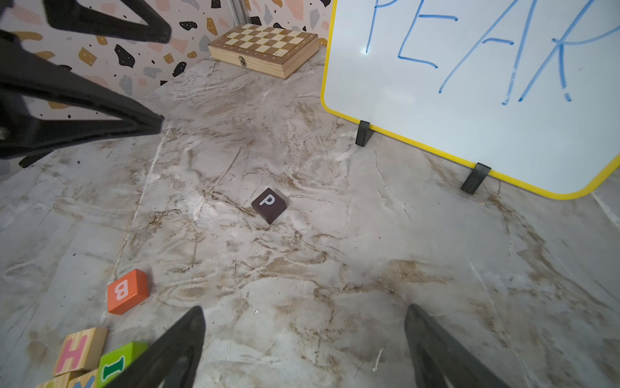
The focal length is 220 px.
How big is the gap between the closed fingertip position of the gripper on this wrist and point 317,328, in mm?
113

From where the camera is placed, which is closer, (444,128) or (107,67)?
(444,128)

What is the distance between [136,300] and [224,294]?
0.091 m

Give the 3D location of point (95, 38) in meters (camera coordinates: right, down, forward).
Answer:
(-0.435, -0.298, 0.449)

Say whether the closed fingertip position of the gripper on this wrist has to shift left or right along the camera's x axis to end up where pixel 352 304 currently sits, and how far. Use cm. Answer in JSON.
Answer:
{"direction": "right", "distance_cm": 4.2}

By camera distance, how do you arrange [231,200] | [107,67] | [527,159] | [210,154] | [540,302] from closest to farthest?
[540,302], [527,159], [231,200], [210,154], [107,67]

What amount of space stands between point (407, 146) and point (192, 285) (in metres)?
0.302

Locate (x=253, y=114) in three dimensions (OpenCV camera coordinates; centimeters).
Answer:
(-9.2, -12.8, 38.3)

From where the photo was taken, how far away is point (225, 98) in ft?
1.404

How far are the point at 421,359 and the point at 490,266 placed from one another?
0.169 metres

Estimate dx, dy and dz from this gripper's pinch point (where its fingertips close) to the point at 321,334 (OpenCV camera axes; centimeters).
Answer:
(1.3, 6.3, 9.3)

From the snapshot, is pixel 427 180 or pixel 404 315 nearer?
pixel 404 315

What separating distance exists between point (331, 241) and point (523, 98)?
0.214 meters

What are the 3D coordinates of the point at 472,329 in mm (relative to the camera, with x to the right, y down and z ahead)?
(134, 103, 174)

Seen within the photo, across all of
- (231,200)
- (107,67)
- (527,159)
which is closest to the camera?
(527,159)

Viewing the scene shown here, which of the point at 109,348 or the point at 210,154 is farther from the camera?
the point at 210,154

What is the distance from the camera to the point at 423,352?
8.2 cm

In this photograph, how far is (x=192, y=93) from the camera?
457 mm

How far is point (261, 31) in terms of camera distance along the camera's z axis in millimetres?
508

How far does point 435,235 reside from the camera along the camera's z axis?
22.0 cm

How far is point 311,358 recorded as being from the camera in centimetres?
18.0

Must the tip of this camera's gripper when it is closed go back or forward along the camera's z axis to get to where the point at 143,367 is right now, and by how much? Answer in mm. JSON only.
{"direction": "back", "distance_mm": 32}

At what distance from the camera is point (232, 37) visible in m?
0.513

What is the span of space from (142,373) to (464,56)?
0.989ft

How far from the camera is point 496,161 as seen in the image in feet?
0.728

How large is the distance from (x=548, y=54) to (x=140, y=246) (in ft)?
1.450

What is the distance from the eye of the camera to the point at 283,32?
485mm
